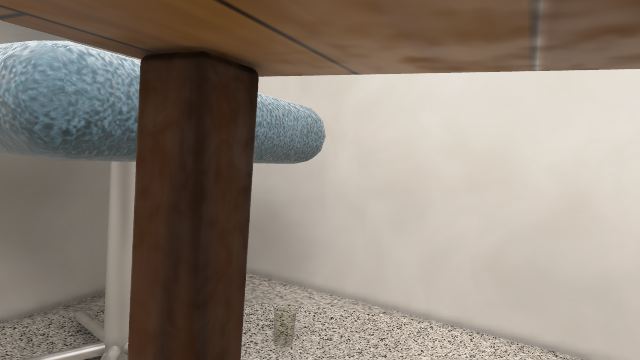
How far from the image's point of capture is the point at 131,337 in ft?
1.067

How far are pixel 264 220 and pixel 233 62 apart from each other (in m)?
1.660

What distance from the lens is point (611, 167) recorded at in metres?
1.304

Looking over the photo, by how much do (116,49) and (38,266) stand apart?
139.0 centimetres

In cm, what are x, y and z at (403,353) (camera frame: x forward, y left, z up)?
(129.6, -26.7, -55.5)

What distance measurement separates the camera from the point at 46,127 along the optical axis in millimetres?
542

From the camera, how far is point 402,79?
160.9cm

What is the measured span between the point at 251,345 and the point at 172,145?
1123 mm

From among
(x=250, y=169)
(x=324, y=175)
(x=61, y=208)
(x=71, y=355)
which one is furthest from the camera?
(x=324, y=175)

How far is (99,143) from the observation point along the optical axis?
1.970 ft

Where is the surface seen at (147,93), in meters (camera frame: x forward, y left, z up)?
(0.309, 0.131, 0.066)

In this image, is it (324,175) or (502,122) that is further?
(324,175)

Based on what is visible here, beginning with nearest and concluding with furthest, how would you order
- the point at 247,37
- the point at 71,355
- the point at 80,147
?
the point at 247,37
the point at 80,147
the point at 71,355

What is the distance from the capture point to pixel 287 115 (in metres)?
1.018

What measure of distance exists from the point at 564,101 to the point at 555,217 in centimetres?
39.2

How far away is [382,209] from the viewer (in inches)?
65.48

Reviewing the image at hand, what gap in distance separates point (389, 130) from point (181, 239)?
1.418 m

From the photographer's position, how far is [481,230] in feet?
4.888

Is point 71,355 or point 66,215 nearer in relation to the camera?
point 71,355

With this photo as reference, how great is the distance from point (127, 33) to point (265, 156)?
738mm

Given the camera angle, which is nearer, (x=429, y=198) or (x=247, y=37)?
(x=247, y=37)

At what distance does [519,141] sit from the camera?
1.424 metres

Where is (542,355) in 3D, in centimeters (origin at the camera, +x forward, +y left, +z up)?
(135.5, -74.5, -58.7)
